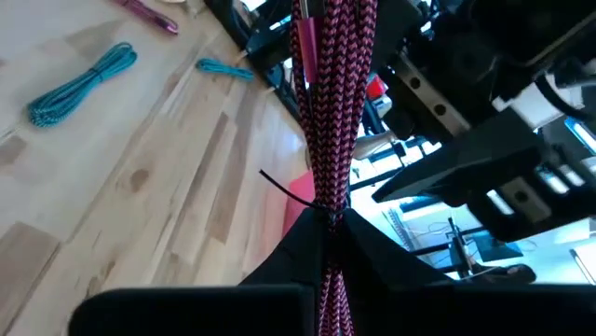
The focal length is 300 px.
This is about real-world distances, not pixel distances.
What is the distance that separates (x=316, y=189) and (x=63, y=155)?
307 mm

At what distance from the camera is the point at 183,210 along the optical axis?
1.296 feet

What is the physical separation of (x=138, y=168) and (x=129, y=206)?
0.050 metres

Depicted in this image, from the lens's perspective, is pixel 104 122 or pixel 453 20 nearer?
pixel 453 20

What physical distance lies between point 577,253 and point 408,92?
5.232m

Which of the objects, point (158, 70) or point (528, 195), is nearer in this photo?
point (528, 195)

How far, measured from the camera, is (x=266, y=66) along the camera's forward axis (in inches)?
28.38

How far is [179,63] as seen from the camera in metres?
0.488

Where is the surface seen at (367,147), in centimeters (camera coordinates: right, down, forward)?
(16.0, -5.4, 77.0)

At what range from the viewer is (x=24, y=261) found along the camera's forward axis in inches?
9.43

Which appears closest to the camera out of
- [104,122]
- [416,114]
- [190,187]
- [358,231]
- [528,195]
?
[358,231]

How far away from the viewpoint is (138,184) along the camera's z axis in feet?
1.150

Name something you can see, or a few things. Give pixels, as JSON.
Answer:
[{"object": "black tie", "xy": [287, 192]}]

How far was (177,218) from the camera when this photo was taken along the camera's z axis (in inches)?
15.03

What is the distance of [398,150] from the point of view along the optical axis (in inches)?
119.67

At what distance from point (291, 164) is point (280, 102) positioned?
0.580ft

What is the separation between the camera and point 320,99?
0.290ft

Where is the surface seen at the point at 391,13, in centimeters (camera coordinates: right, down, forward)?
(4.3, -7.7, 14.9)
